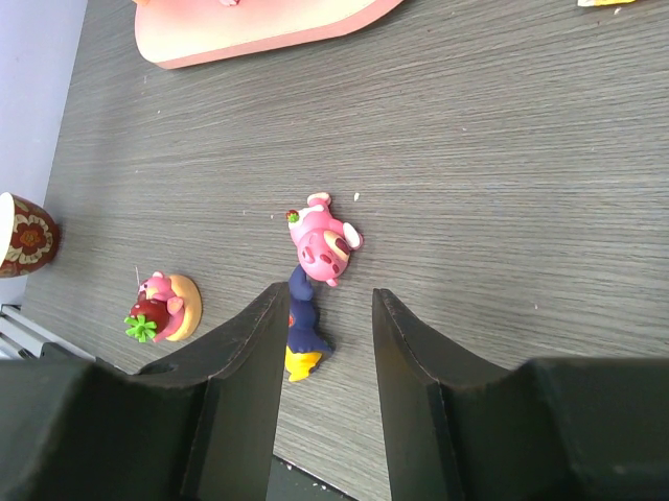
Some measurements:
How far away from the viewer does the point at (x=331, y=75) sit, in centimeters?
Around 31.5 cm

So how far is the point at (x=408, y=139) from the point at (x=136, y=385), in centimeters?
Around 25.0 cm

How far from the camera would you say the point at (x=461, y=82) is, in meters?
Around 0.250 m

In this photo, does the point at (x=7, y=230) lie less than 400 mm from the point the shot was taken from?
No

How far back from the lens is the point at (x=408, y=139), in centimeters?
Around 26.6 cm

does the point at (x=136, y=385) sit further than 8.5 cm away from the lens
No

